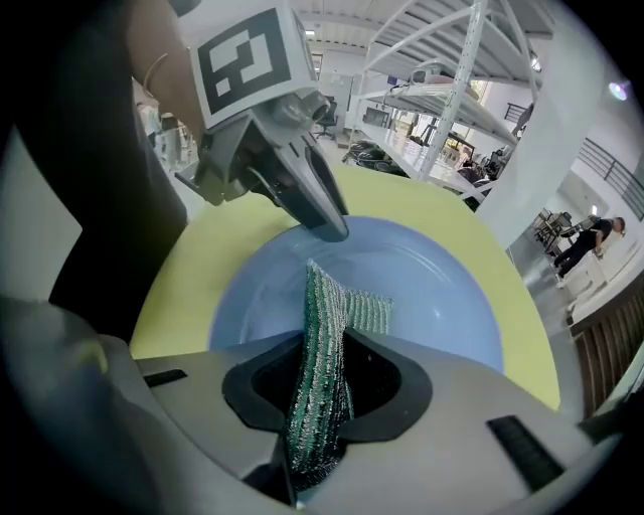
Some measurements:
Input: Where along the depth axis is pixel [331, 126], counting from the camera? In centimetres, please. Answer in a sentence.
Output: From where the picture was taken, pixel [331, 126] is about 337.4 centimetres away.
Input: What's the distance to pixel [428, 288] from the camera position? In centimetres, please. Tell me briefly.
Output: The distance between the lens and pixel [428, 288] is 15.8 centimetres.
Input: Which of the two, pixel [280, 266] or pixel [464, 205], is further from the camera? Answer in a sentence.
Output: Checking pixel [280, 266] against pixel [464, 205], the farther from the camera turns out to be pixel [464, 205].
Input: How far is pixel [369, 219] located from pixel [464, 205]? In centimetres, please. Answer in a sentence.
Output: The direct distance between pixel [369, 219] and pixel [464, 205] works out to 39.1 centimetres.
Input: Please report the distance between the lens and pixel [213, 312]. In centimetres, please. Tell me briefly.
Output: The z-distance from the camera to pixel [213, 312] is 12.2 centimetres.
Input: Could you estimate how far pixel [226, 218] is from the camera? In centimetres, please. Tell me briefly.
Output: Judging by eye, pixel [226, 218] is 19.6 centimetres from the camera.
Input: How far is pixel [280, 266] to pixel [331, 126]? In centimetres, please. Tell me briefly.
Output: The distance from pixel [280, 266] to pixel [331, 126] is 481.5 centimetres.
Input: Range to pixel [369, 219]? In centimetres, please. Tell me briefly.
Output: Measured from the camera, pixel [369, 219] is 17.6 centimetres away.
